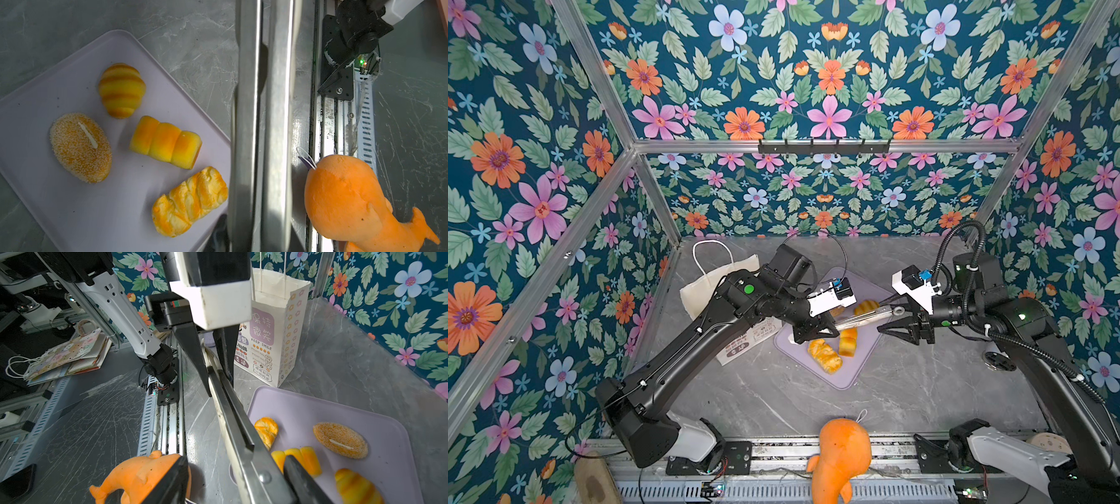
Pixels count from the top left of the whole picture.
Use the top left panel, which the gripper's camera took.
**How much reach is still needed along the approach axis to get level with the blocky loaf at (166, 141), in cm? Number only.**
18.4

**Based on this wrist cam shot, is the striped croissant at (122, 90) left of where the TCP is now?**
yes

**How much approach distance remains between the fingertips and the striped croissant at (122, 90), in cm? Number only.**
25.2

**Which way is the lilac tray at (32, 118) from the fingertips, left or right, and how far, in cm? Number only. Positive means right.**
-35.9

